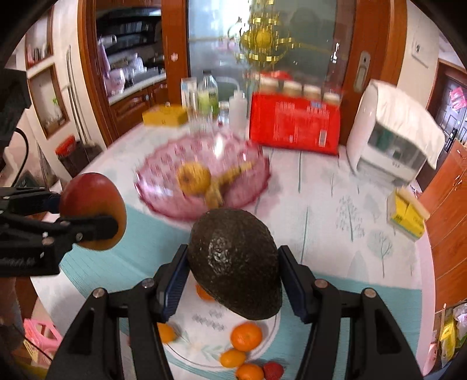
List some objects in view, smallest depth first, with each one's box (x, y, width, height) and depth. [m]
1. small orange fruit: [230, 322, 33, 30], 0.186 m
2. small orange fruit: [157, 322, 20, 22], 0.188 m
3. small orange fruit: [196, 283, 19, 19], 0.230 m
4. yellow round fruit: [177, 162, 34, 33], 0.339 m
5. pink glass bowl: [135, 132, 135, 88], 0.354 m
6. red plastic package: [250, 93, 90, 62], 0.448 m
7. white plastic bottle: [229, 90, 18, 48], 0.517 m
8. clear green bottle: [198, 70, 21, 48], 0.539 m
9. clear drinking glass: [189, 106, 27, 28], 0.544 m
10. yellow box: [142, 106, 46, 21], 0.563 m

